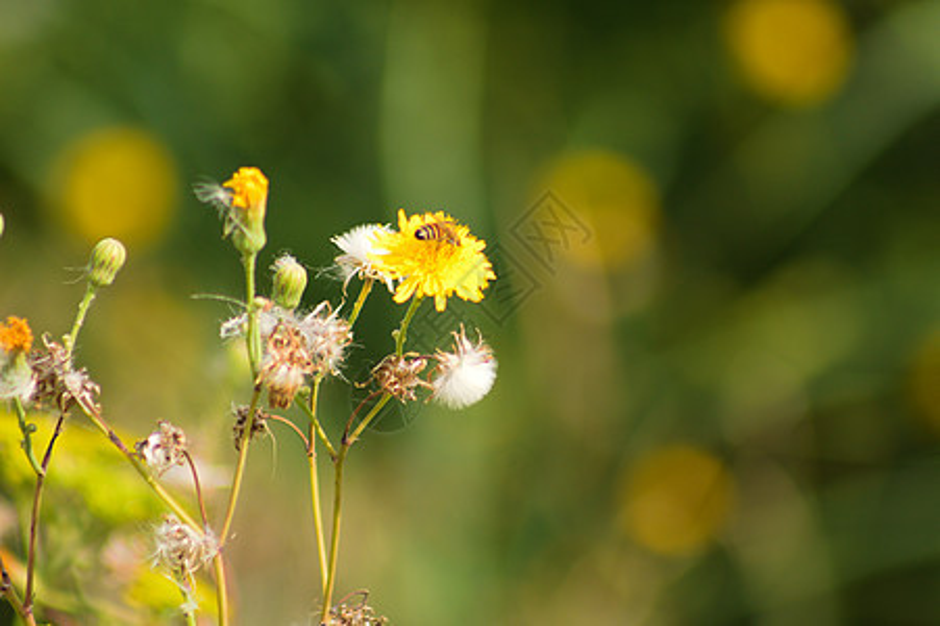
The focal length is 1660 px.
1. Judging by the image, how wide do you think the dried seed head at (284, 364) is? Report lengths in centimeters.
approx. 1.1 cm
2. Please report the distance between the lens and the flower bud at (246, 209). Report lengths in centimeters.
approx. 38.3 cm
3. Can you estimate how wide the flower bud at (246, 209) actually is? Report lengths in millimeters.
approx. 9 mm
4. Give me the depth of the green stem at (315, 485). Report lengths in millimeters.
approx. 386 mm
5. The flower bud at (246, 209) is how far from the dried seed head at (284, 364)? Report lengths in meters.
approx. 0.037 m
